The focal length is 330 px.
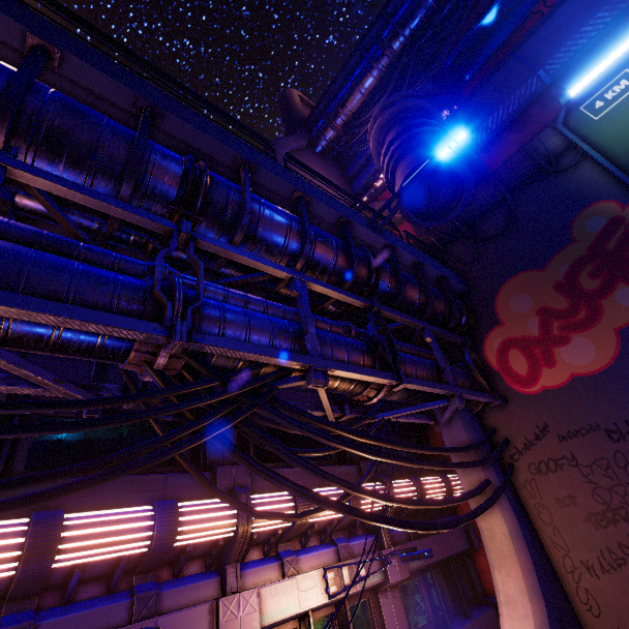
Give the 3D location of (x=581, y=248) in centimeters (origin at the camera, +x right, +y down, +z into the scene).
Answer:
(857, -211, 1040)

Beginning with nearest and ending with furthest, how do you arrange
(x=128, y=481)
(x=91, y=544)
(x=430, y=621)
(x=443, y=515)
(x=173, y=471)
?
(x=91, y=544), (x=128, y=481), (x=173, y=471), (x=430, y=621), (x=443, y=515)

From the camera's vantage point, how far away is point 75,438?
731 cm

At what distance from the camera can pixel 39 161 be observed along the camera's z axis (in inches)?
191

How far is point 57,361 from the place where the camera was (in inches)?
286

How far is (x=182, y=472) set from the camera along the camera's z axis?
8.09 m

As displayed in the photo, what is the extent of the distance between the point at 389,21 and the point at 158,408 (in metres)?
38.6

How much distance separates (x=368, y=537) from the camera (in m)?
10.1

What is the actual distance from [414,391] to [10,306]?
26.8ft

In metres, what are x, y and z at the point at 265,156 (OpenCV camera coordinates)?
(-1.14, -3.71, 7.74)

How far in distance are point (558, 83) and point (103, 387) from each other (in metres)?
20.2

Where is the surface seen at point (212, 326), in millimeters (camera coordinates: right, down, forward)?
(-1649, 188, 5420)

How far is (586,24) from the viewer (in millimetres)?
13342

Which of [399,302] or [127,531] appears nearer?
[127,531]

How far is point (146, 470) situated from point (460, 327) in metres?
10.5

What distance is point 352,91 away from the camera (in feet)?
108

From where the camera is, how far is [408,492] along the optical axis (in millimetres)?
10926

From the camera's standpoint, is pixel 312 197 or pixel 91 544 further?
pixel 312 197

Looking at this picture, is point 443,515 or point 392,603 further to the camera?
point 443,515

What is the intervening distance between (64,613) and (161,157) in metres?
7.80

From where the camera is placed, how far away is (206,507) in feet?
22.9

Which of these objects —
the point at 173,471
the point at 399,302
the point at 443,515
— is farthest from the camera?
the point at 443,515

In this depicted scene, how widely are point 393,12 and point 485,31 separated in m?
8.53
